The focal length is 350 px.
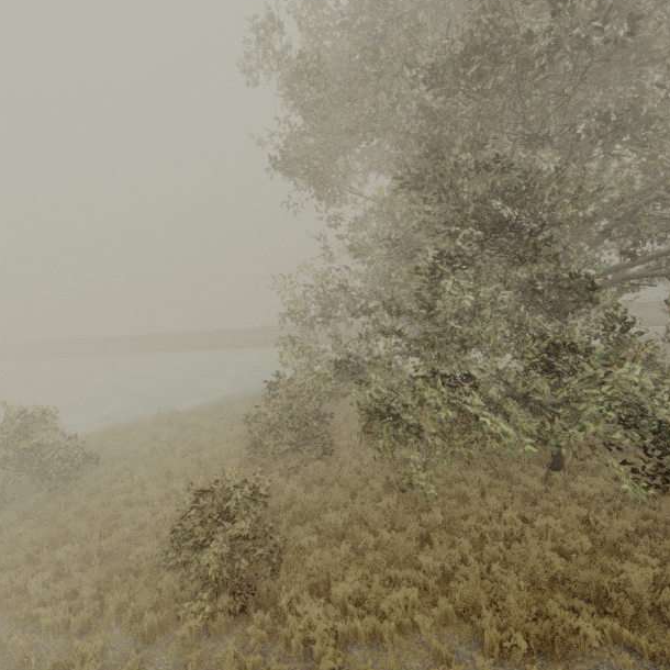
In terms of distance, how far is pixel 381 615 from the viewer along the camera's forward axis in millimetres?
7031

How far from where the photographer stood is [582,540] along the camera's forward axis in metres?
8.10

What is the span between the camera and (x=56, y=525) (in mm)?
9970

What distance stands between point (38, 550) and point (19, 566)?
0.57 m

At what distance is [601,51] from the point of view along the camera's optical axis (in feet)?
24.2

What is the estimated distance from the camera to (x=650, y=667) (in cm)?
589

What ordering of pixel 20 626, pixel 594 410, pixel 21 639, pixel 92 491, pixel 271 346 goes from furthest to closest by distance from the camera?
pixel 271 346 > pixel 92 491 > pixel 20 626 > pixel 21 639 > pixel 594 410

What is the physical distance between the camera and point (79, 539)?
31.9 feet

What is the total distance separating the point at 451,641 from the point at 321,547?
3591 mm

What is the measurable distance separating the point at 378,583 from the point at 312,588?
1.72 metres

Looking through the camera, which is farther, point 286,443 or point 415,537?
point 286,443

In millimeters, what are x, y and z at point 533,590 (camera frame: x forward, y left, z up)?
(7508, -4202, -5435)

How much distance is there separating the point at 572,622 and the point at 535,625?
2.18 feet

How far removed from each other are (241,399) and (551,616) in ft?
48.2

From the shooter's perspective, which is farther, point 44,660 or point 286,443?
point 286,443

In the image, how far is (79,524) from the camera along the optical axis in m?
9.99

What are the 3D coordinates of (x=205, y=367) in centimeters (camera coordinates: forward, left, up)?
(2716, 1005, -255)

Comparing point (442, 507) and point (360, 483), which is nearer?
point (442, 507)

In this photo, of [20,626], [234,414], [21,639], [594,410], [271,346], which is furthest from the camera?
[271,346]

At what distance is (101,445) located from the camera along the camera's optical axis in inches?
583

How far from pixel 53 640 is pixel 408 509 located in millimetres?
8227
